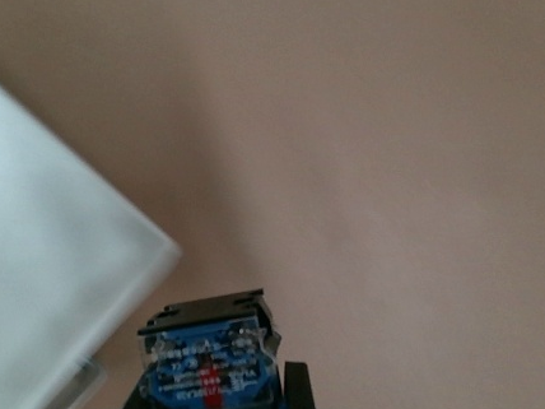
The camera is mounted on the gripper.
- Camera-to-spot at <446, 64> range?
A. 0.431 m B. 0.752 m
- A
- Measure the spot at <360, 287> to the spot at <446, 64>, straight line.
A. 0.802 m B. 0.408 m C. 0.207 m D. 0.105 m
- C
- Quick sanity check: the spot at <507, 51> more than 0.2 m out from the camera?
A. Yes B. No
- A
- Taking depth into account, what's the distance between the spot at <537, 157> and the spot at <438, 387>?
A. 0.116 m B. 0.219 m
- B
